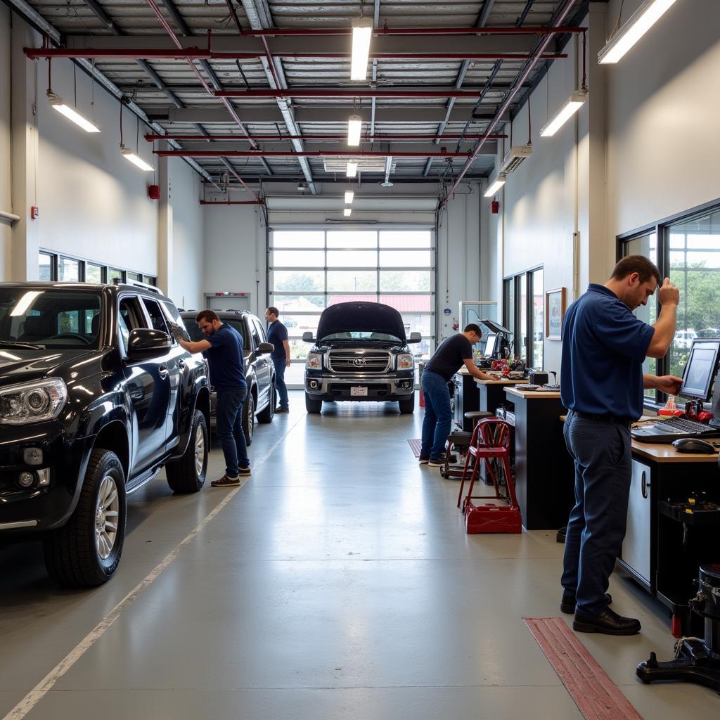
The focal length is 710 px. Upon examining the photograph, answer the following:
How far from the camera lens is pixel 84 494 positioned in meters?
3.83

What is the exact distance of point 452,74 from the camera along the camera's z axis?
12.1 metres

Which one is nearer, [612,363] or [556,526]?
[612,363]

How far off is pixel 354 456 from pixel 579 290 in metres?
3.98

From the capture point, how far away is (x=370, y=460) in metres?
8.45

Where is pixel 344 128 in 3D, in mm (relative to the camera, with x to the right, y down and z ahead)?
(-337, -4938, 15188)

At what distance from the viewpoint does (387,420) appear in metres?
12.4

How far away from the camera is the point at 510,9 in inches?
383

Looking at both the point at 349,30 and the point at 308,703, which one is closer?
the point at 308,703

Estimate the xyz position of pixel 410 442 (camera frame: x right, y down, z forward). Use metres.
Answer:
(0.69, 1.14, 9.80)

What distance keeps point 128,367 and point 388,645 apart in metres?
2.39

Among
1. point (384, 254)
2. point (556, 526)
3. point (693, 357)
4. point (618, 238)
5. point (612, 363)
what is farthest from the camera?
point (384, 254)

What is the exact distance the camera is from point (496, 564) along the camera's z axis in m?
4.59

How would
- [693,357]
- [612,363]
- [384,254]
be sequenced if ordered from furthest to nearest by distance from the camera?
1. [384,254]
2. [693,357]
3. [612,363]

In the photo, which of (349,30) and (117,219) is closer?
(349,30)

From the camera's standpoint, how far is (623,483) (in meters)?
3.42

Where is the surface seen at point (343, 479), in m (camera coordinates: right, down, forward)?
(-0.17, 1.23, 7.33)

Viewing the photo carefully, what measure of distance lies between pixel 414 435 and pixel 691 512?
7.37 m

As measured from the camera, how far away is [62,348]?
436 cm

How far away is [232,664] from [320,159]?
16.0 metres

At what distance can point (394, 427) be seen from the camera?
1146 cm

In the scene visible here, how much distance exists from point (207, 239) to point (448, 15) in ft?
38.6

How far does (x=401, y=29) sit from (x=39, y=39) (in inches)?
198
